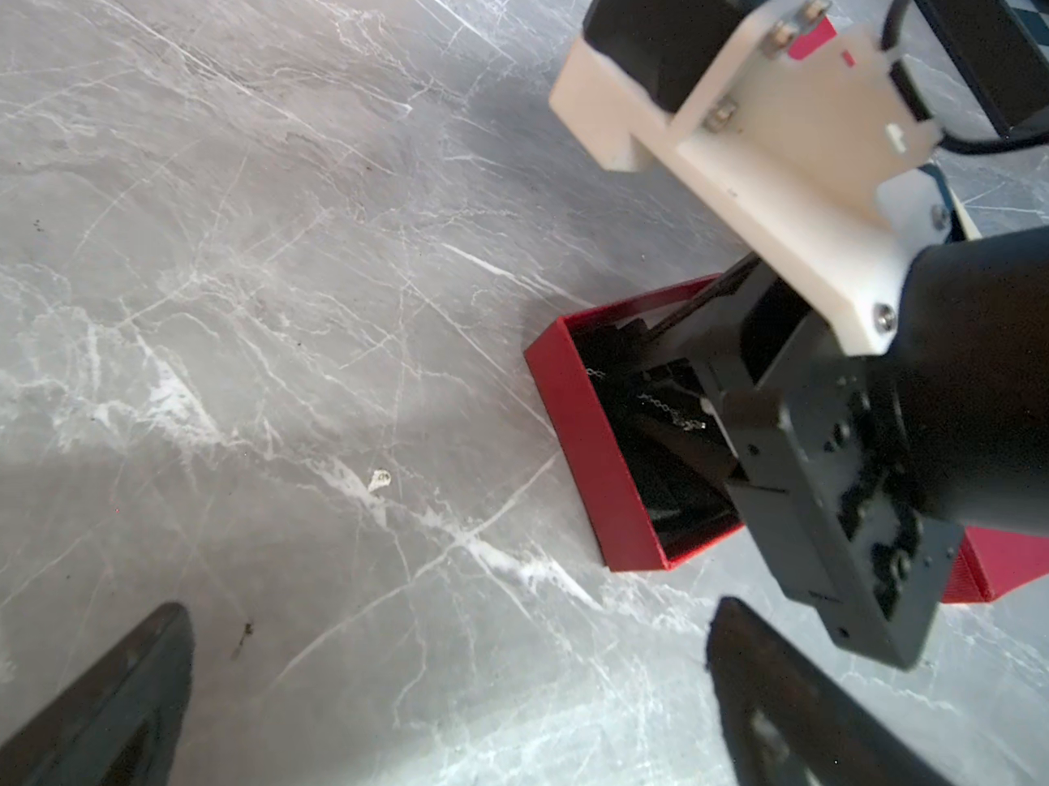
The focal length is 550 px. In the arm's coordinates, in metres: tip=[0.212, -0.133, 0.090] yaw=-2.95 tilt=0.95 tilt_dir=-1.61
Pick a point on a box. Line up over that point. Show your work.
Box: at (595, 449)
Going straight down, the gripper lands at: (371, 616)
Gap right in the image ≈ 0.070 m
Gap up in the image ≈ 0.047 m
Image right, in the arm's axes = (cos(yaw), sin(yaw)) = (cos(-2.95), sin(-2.95)) = (-0.982, -0.190)
Image up, in the arm's axes = (-sin(yaw), cos(yaw)) = (0.190, -0.982)
Move = gap right × image right + gap up × image up = 0.070 × (-0.982, -0.190) + 0.047 × (0.190, -0.982) = (-0.060, -0.059) m
Target = tip + move = (0.212, -0.133) + (-0.060, -0.059) = (0.152, -0.192) m
Distance to move = √((-0.060)² + (-0.059)²) = 0.084 m
Lined up before moving (within 0.02 m)? 0.084 ≥ 0.02, so no
